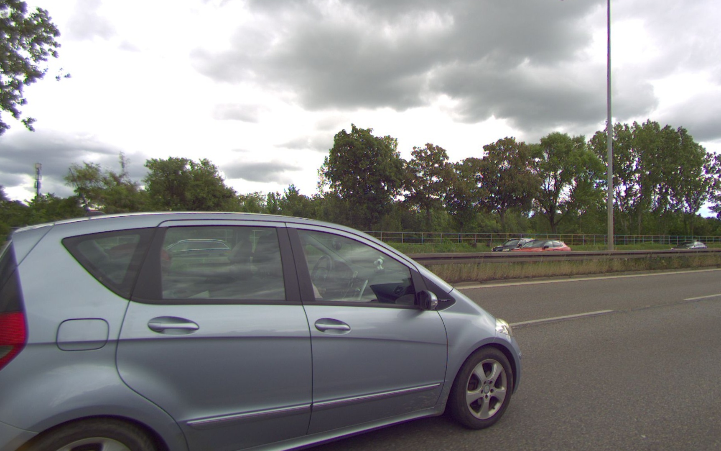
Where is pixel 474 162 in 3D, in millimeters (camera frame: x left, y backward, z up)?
(-12361, -44488, 6600)

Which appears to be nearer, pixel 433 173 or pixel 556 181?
pixel 433 173

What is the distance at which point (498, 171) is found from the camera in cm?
4443

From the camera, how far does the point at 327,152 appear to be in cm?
4205

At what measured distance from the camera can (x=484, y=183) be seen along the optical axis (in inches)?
1711

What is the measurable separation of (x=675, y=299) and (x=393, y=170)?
95.8 ft

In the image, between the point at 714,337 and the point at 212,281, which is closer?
the point at 212,281

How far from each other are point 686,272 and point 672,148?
2122 inches

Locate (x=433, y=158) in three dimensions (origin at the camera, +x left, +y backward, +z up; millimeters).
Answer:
(-7021, -39426, 6137)

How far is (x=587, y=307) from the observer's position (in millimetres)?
7635

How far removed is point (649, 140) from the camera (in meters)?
55.5

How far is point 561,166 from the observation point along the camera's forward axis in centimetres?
4658

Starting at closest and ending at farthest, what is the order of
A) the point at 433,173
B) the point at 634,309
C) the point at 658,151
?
the point at 634,309
the point at 433,173
the point at 658,151

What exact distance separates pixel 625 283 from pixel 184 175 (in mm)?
22064

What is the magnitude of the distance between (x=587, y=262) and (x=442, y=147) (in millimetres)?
27293

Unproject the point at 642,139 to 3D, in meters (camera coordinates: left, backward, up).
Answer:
(-38.63, -55.65, 11.34)

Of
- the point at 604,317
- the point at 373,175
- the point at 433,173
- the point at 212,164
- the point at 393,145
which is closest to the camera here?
the point at 604,317

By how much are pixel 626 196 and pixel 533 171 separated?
2943 centimetres

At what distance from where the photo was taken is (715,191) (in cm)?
7596

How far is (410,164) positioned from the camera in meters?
43.7

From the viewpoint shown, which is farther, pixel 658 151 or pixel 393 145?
pixel 658 151

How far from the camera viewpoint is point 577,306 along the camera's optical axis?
7800 mm

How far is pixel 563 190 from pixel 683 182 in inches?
1128
